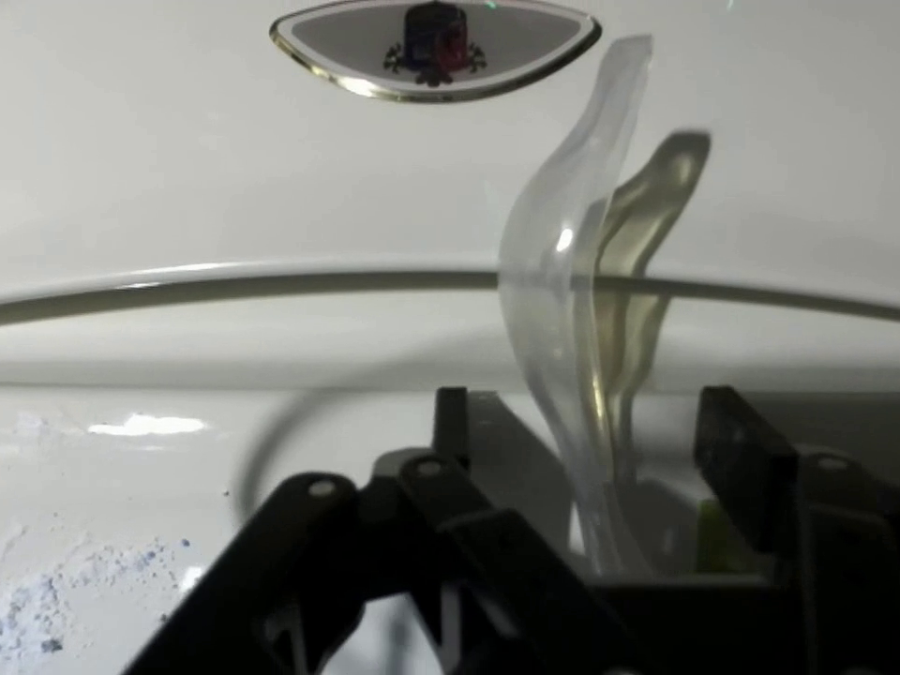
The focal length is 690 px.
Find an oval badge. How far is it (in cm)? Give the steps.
Position in the image: (404, 50)
Edges: (284, 51), (584, 51)
Size in pixels = 584 - 284 = 300 px
Physical size: about 8.7 cm
Depth = focal length * physical size / size in pixels = 690 * 8.7 / 300 = 20.0 cm
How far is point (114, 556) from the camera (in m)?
0.18
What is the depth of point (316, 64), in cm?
19.9
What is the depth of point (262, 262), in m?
0.18
